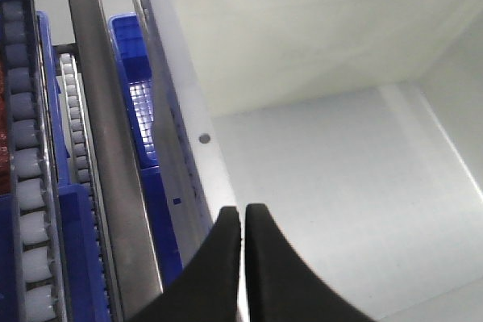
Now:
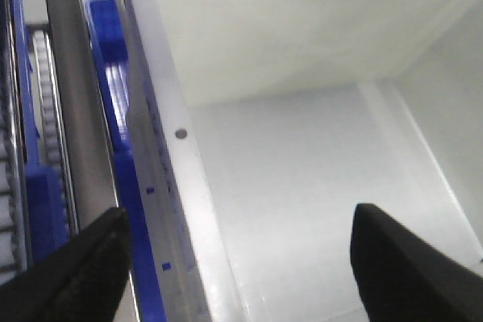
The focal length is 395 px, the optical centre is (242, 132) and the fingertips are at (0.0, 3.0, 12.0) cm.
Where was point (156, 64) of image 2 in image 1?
[179, 74]
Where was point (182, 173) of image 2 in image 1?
[207, 176]
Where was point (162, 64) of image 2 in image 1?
[185, 73]
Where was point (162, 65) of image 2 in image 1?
[185, 75]
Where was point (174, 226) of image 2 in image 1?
[201, 231]
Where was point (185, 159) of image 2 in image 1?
[209, 162]
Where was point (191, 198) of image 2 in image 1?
[217, 200]
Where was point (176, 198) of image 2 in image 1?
[203, 201]
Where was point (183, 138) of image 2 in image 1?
[207, 142]
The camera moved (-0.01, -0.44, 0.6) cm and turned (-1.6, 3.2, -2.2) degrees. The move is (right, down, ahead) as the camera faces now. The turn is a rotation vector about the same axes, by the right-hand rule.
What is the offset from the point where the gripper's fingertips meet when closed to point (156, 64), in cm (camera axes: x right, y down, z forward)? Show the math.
Match in image 1: (179, 74)
Lens distortion: small
Without the rotation = (179, 74) rotated by (1.6, -3.2, 2.2) degrees = (158, 59)
Disparity in y = 59 - 64 = -5 px, too small to triangulate
Depth ≈ 22.7 cm
Right of the camera = (x - centre x) * depth / focal length = (156 - 242) * 22.7 / 395 = -4.9 cm
Down from the camera = (y - centre y) * depth / focal length = (64 - 132) * 22.7 / 395 = -3.9 cm
From the fingertips = (right, down, depth) - fingertips = (-4.9, -3.9, 22.7) - (0.0, 3.0, 12.0) = (-4.9, -6.9, 10.7) cm
Would closing now pinch that exact spot? no
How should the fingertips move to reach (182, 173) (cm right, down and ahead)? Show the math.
Match in image 1: (207, 176)
Lens distortion: small
Without the rotation = (207, 176) rotated by (1.6, -3.2, 2.2) degrees = (183, 163)
Disparity in y = 163 - 173 = -10 px
Pixels from centre = 163 - 132 = 31 px
Depth = (focal length * move down - pixels from centre * move ahead) / disparity = (395 * (-0.44) - 31 * 0.6) / (-10) = (-173.8 - 18.6) / (-10) = -192.4 / (-10) = 19.2 cm
Right of the camera = (x - centre x) * depth / focal length = (182 - 242) * 19.2 / 395 = -2.9 cm
Down from the camera = (y - centre y) * depth / focal length = (173 - 132) * 19.2 / 395 = 2.0 cm
From the fingertips = (right, down, depth) - fingertips = (-2.9, 2.0, 19.2) - (0.0, 3.0, 12.0) = (-2.9, -1.0, 7.2) cm
Would closing now pinch that exact spot? no
